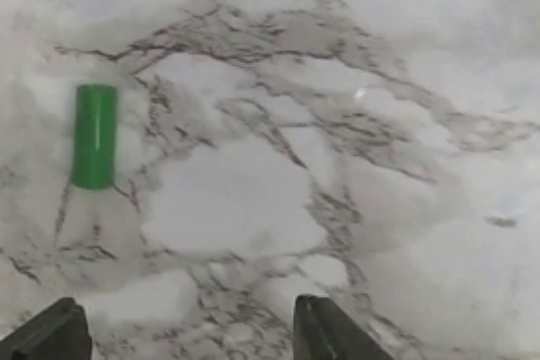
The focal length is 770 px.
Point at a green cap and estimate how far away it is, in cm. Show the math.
Location: (94, 98)
Edges: (93, 189), (97, 85)
Apparent span = √((97 - 93)² + (189 - 85)²) = 104 px
Actual span ≈ 3.1 cm
Depth = focal length · actual span / apparent span = 770 · 3.1 / 104 = 23.0 cm
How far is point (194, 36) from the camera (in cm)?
23.1
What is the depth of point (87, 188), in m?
0.233
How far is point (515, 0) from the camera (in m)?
0.241
